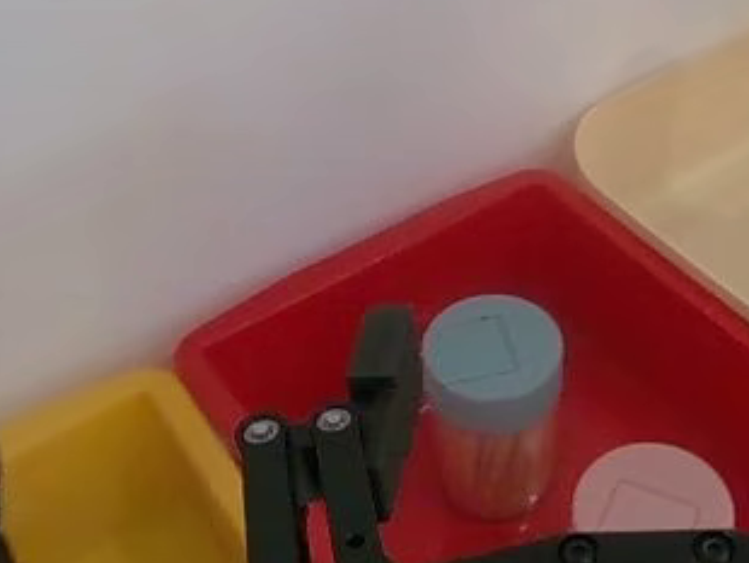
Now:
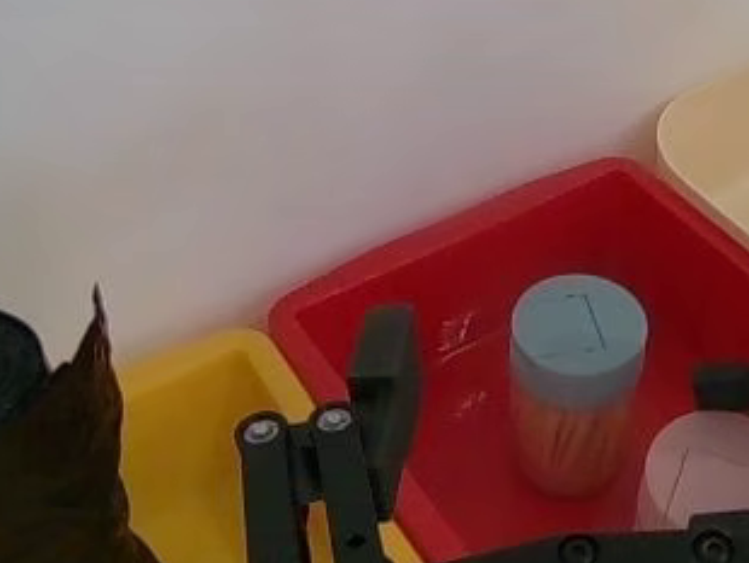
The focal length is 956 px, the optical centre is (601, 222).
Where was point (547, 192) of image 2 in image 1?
[462, 209]
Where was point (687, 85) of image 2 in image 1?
[603, 94]
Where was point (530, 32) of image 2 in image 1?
[433, 49]
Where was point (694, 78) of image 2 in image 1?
[610, 86]
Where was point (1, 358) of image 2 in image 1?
out of view
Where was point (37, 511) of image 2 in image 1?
out of view
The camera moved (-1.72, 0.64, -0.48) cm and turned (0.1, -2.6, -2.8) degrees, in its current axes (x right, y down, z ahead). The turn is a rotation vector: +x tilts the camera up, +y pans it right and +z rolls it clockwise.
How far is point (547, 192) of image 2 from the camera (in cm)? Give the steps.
In image 1: (462, 209)
Lens distortion: small
Without the rotation = (462, 209) rotated by (-0.1, 2.6, 2.8) degrees = (507, 205)
Shift in x = 507 - 547 = -40 px
Pixels from centre = 507 - 601 = -94 px
Depth = (focal length * move right - pixels from centre * move ahead) / shift = (956 * (-1.72) - (-94) * (-0.48)) / (-40) = (-1644.32 - 45.12) / (-40) = -1689.44 / (-40) = 42.2 cm
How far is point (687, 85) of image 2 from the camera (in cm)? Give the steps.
In image 1: (603, 94)
Lens distortion: small
Without the rotation = (603, 94) rotated by (-0.1, 2.6, 2.8) degrees = (653, 97)
Shift in x = 653 - 687 = -34 px
Pixels from centre = 653 - 601 = 52 px
Depth = (focal length * move right - pixels from centre * move ahead) / shift = (956 * (-1.72) - 52 * (-0.48)) / (-34) = (-1644.32 - (-24.96)) / (-34) = -1619.36 / (-34) = 47.6 cm
